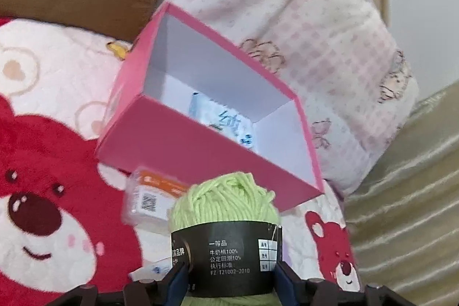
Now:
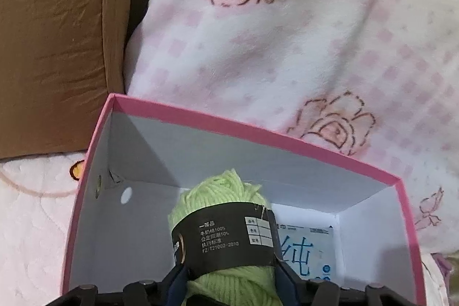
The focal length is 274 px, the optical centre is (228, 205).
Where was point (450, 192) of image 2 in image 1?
[336, 125]
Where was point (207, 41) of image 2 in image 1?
out of view
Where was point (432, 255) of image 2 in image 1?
[328, 181]
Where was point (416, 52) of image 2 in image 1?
[312, 27]
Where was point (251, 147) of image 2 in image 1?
[217, 49]
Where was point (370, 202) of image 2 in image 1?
[277, 111]
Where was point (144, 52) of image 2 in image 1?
out of view
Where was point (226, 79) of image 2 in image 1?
[210, 19]
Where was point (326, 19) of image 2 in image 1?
[266, 2]
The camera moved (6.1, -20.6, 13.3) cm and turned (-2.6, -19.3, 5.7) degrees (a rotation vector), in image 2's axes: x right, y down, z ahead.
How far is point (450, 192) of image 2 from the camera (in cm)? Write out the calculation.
In image 1: (336, 125)
Lens distortion: too large to triangulate
Depth ≈ 29.2 cm
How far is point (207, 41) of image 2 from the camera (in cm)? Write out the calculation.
In image 1: out of view, so can't triangulate
Depth ≈ 17.9 cm
